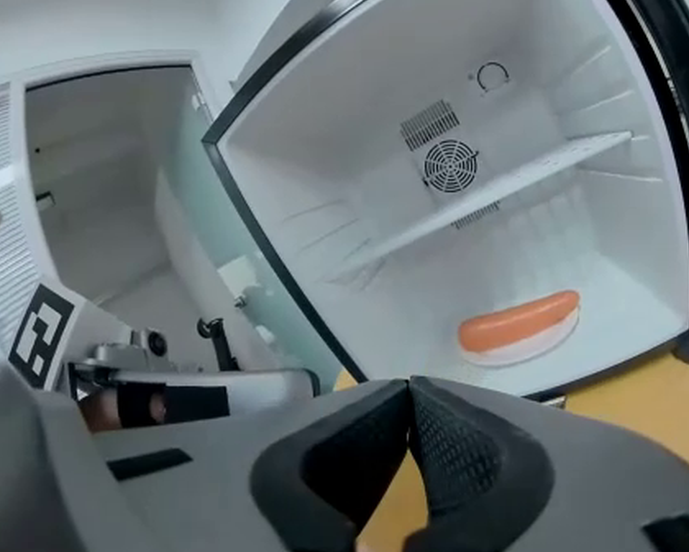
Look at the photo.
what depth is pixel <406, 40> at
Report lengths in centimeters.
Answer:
18.0 centimeters
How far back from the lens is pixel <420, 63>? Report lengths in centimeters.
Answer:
23.0 centimeters
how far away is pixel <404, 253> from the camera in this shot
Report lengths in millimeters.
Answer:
431 millimeters
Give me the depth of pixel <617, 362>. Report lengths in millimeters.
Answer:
153 millimeters
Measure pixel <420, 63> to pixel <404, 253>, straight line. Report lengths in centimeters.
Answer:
29.9 centimeters
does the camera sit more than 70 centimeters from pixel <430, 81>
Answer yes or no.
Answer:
no
